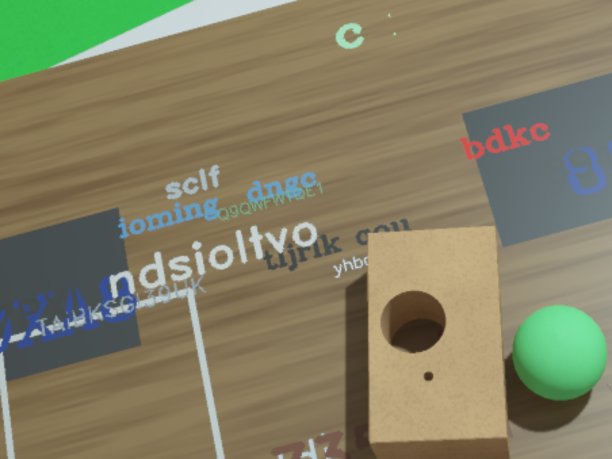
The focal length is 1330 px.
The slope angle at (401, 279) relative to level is 0°.
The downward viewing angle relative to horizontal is 65°.
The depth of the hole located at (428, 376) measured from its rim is 0.7 centimeters.
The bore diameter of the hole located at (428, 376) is 0.5 centimeters.
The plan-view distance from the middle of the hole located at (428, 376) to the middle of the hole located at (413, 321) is 2.7 centimeters.
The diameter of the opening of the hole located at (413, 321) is 3.0 centimeters.
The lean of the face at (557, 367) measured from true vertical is 54°.
